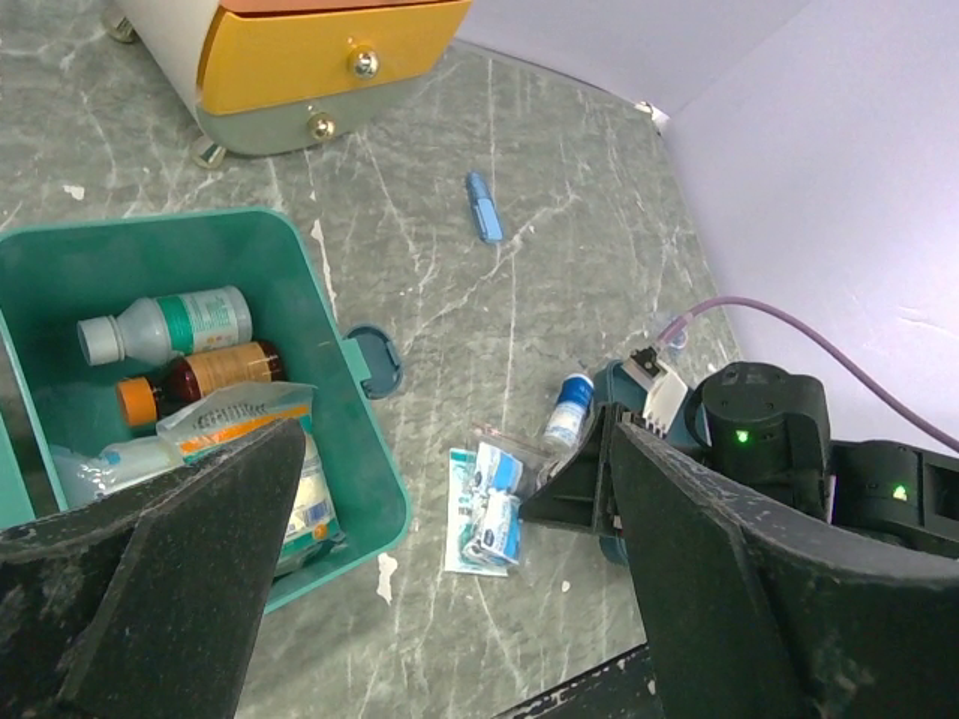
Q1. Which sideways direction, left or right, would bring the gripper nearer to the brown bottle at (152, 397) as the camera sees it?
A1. left

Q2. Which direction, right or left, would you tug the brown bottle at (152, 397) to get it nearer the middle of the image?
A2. right

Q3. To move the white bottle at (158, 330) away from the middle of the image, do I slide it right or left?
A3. left

